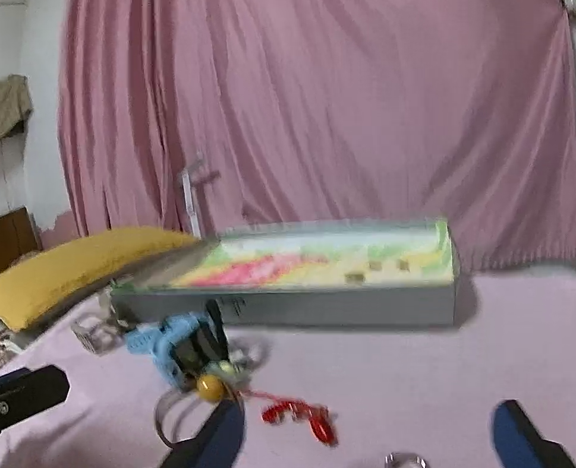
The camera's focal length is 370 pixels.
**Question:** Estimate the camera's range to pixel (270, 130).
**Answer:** approximately 1391 millimetres

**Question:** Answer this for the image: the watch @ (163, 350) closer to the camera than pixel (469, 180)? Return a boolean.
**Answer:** true

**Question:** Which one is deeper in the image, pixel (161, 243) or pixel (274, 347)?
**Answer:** pixel (161, 243)

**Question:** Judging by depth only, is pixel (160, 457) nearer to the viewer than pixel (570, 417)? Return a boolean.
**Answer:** false

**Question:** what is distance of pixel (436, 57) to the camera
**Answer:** approximately 1065 millimetres

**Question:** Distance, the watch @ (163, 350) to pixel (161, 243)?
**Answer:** approximately 791 millimetres

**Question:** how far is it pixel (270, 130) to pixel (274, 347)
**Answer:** approximately 1236 millimetres

